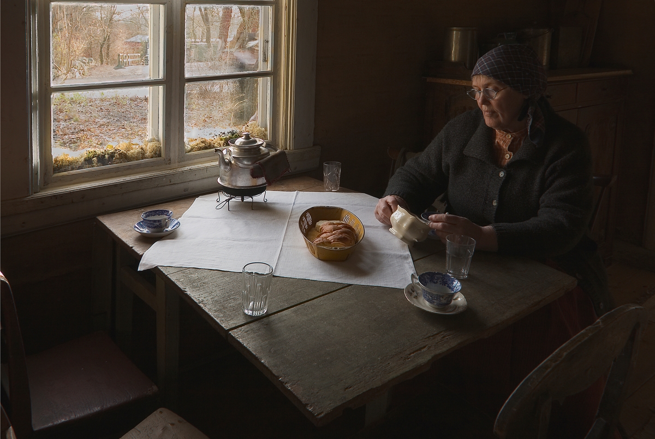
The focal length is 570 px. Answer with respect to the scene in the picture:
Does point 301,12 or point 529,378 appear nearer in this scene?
point 529,378

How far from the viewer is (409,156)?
275 cm

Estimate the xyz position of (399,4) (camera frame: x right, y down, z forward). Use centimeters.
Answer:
(37, -110, 291)

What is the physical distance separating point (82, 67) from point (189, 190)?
61 centimetres

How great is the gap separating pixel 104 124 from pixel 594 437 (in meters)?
1.88

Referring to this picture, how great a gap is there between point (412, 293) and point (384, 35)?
1768 mm

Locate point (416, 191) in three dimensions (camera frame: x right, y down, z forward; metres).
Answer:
(0.36, -0.11, 2.28)

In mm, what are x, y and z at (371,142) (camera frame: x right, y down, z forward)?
(240, -413, 3059)

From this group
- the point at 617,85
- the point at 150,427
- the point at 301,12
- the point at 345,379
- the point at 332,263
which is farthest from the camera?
the point at 617,85

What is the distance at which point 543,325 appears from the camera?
196cm

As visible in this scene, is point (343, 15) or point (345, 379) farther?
point (343, 15)

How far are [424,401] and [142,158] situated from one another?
55.7 inches

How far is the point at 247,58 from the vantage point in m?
2.49

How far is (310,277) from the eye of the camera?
5.34 feet

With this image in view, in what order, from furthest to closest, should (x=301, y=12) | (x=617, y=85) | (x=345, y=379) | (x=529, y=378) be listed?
(x=617, y=85) > (x=301, y=12) > (x=345, y=379) > (x=529, y=378)

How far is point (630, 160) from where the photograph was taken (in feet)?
12.8

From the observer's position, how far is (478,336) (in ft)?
4.56

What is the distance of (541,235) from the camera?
183 cm

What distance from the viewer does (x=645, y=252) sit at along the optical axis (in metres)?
3.90

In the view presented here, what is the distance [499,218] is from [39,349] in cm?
178

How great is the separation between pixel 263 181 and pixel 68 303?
2.89 feet

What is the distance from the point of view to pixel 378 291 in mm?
1574

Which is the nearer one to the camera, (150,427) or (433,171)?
(150,427)
